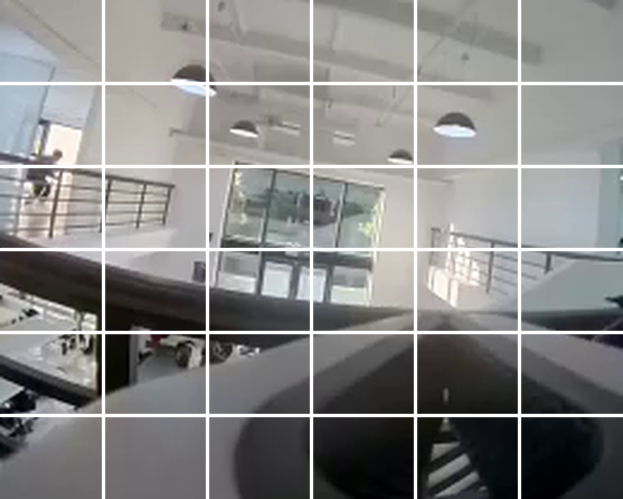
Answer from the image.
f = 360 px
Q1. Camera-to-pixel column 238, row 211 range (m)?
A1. about 6.69 m

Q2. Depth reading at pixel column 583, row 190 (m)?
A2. about 2.71 m

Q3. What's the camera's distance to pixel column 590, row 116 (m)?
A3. about 2.36 m

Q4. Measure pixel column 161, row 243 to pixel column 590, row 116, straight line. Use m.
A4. about 6.44 m

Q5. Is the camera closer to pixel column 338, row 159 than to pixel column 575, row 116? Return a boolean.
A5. false

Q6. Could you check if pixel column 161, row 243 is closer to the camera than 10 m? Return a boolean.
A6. true

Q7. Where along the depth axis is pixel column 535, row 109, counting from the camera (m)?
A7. about 3.20 m

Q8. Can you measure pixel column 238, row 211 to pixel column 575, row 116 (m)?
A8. about 5.54 m

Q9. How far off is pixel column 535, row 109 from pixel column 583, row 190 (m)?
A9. about 1.14 m

